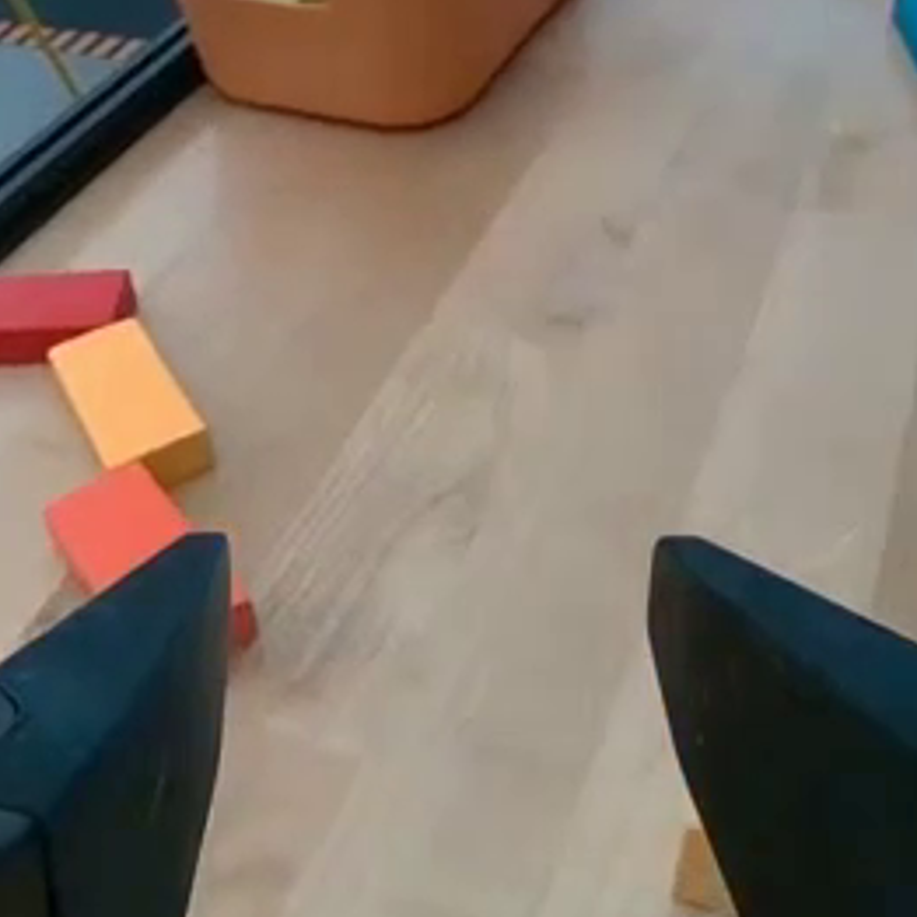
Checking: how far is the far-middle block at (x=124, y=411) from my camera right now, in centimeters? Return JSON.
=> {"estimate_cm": 32.0}
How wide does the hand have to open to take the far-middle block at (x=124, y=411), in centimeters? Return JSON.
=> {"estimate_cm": 2.9}
